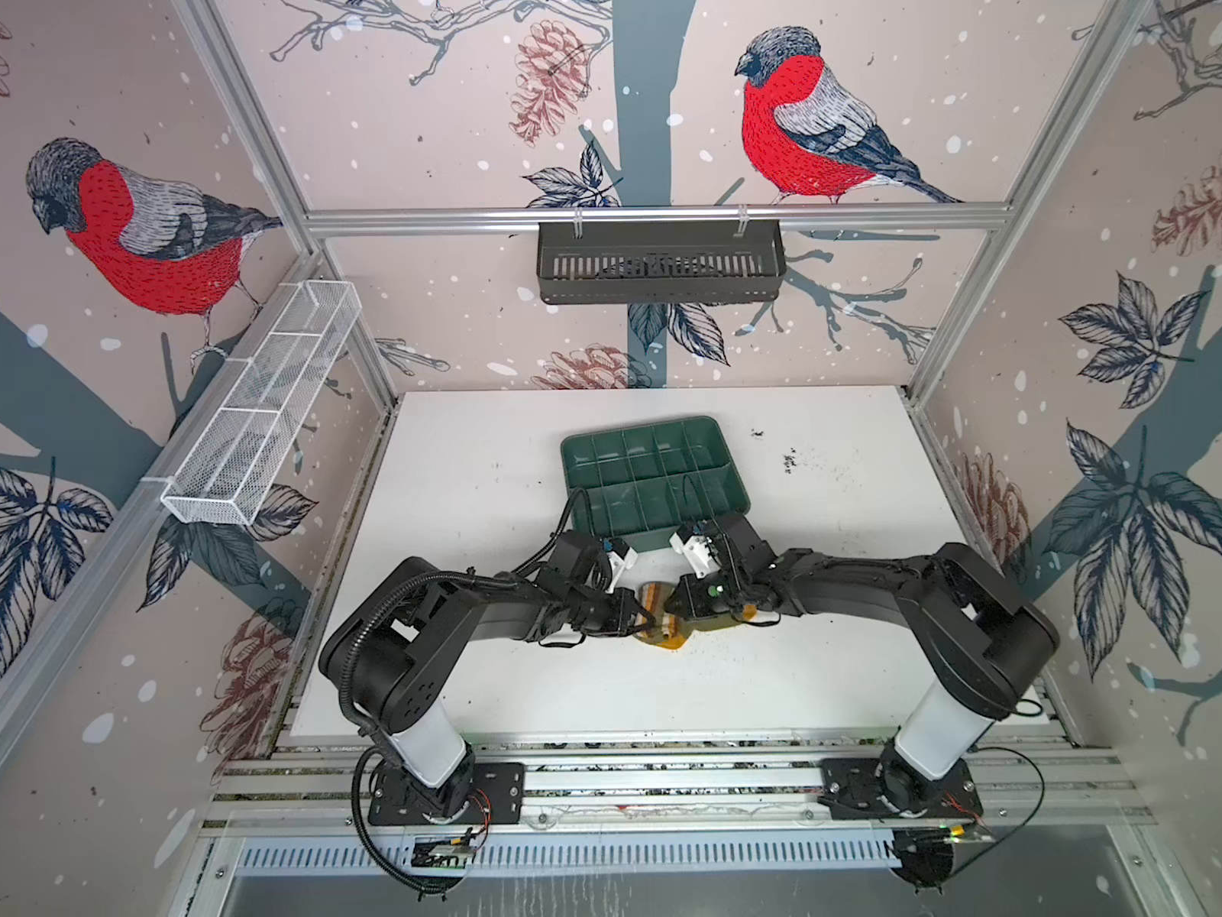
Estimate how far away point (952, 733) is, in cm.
56.2
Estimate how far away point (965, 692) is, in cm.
48.3
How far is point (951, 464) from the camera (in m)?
1.15
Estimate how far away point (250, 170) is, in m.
0.85
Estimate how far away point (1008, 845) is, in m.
0.70
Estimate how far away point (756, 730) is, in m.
0.81
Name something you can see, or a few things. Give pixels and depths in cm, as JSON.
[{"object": "aluminium mounting rail", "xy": [1032, 781], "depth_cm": 67.8}, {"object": "horizontal aluminium frame bar", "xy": [910, 217], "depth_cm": 93.2}, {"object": "black hanging wire basket", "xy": [577, 263], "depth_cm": 95.2}]
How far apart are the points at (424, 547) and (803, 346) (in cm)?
86.6
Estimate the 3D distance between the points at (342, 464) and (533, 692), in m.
0.64
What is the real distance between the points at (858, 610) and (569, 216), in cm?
72.8
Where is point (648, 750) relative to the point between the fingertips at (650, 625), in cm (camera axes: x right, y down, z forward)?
-0.6, 15.3, -8.0
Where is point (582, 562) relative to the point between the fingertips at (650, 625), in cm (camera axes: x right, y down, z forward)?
-9.9, -12.6, -11.6
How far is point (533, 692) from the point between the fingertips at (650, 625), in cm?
20.3
